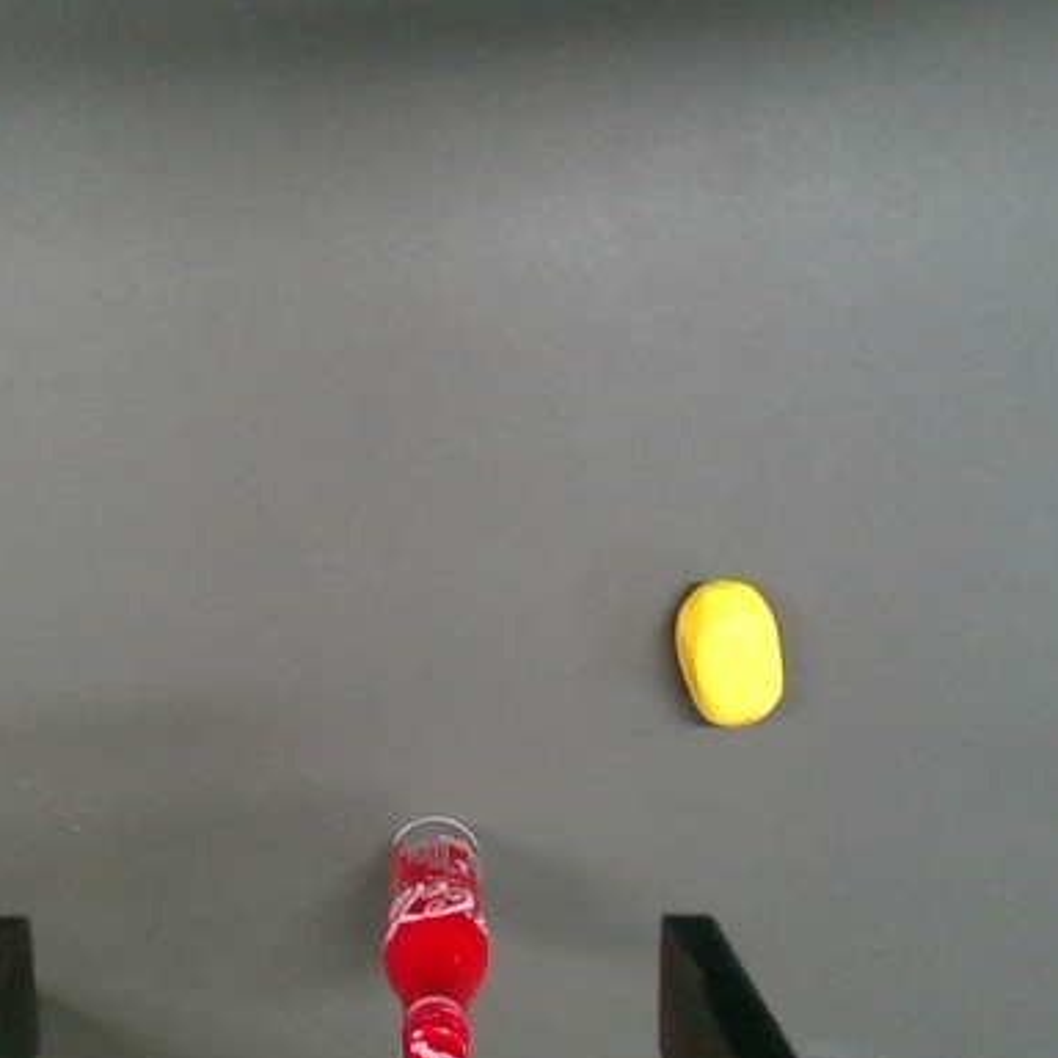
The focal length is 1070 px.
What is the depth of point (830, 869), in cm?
62.0
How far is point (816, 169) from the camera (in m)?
0.559
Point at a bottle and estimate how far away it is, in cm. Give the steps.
Pixel: (433, 943)
Edge pixels: (384, 950), (489, 950)
Apparent span = 489 − 384 = 105 px
Real span ≈ 5.1 cm
Distance from the camera = focal length × real span ÷ apparent span = 1070 × 5.1 ÷ 105 = 52.0 cm
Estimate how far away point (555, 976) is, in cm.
63.2
